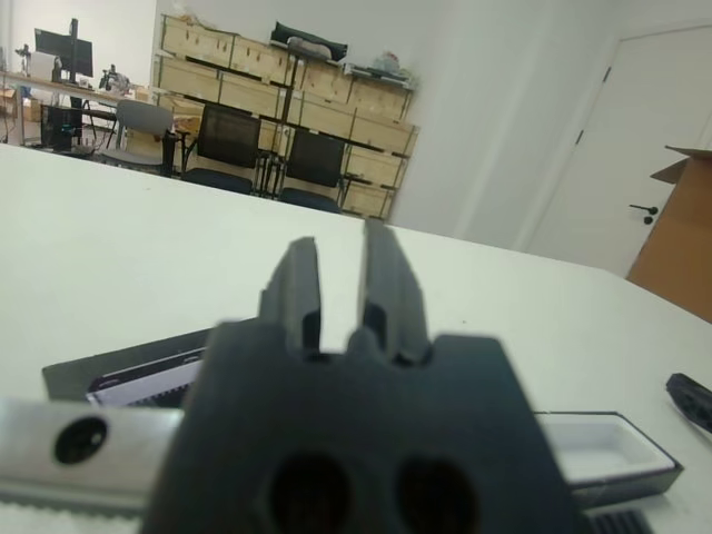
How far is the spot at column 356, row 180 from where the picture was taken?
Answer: about 8.5 feet
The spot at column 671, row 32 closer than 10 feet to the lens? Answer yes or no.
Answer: yes
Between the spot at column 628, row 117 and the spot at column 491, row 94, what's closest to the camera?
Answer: the spot at column 628, row 117
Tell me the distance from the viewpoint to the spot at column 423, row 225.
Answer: about 8.8 feet
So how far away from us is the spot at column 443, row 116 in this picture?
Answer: about 8.0 feet
